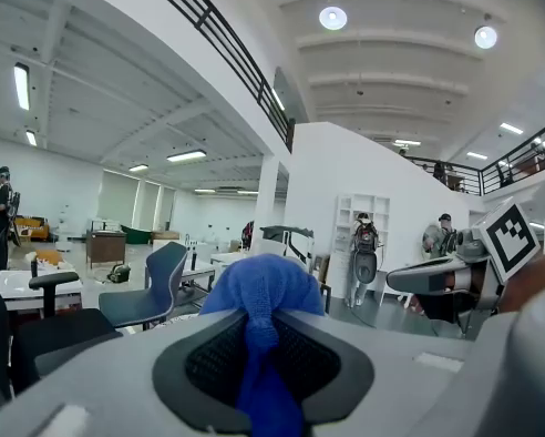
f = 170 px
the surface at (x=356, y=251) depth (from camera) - 89.7 inches
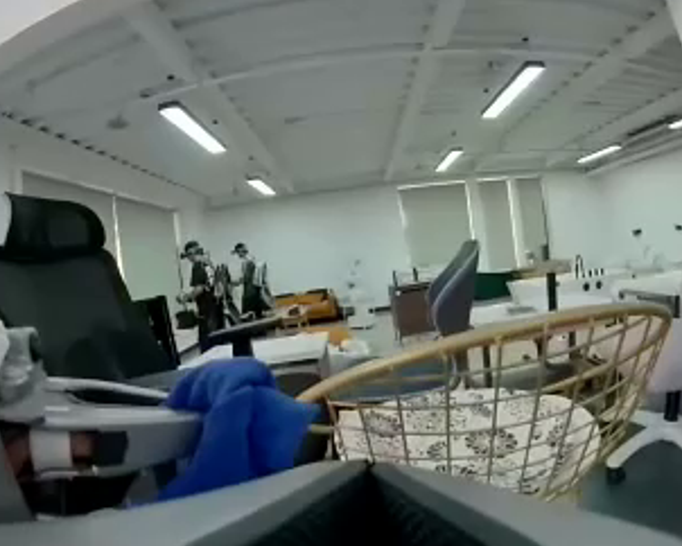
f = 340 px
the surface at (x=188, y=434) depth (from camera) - 7.2 inches
